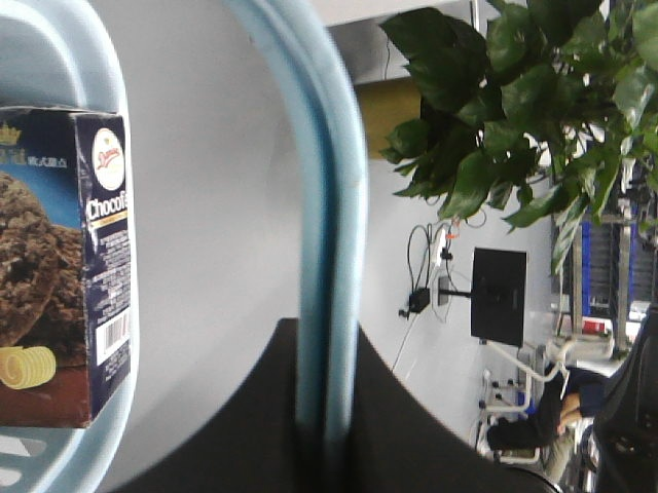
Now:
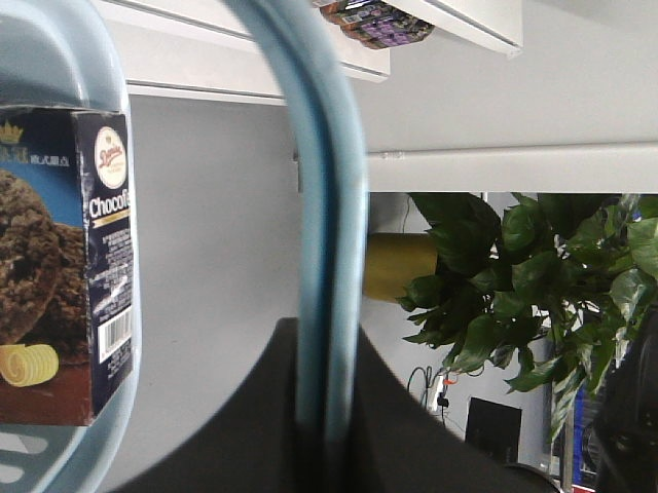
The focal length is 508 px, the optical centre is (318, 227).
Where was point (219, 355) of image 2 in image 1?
[185, 232]
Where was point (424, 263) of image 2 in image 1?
[408, 108]
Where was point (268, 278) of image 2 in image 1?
[230, 145]
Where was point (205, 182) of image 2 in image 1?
[124, 33]
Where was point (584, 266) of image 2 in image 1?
[585, 81]
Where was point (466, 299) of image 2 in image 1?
[456, 140]
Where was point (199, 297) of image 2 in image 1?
[147, 171]
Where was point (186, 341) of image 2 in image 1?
[141, 220]
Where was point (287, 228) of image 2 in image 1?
[243, 86]
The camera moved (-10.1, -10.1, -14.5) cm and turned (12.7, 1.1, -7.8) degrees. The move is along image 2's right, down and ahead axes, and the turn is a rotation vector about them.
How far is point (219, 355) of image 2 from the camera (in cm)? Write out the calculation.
Same point in image 1: (185, 232)
Lens distortion: small
Corrected for the turn = (185, 232) rotated by (-12.7, -1.1, 7.8) degrees = (164, 327)
Shift in x = 164 - 219 = -55 px
Pixels from centre = 164 - 318 = -154 px
Depth = (focal length * move right - pixels from centre * move ahead) / shift = (508 * (-10.1) - (-154) * (-14.5)) / (-55) = (-5130.8 - 2233) / (-55) = -7363.8 / (-55) = 133.9 cm
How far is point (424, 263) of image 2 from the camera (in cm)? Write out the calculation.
Same point in image 1: (408, 108)
Lens distortion: small
Corrected for the turn = (408, 108) rotated by (-12.7, -1.1, 7.8) degrees = (403, 235)
Shift in y = 235 - 263 = -28 px
Pixels from centre = 235 - 227 = 8 px
Depth = (focal length * move down - pixels from centre * move ahead) / shift = (508 * (-10.1) - 8 * (-14.5)) / (-28) = (-5130.8 - (-116)) / (-28) = -5014.8 / (-28) = 179.1 cm
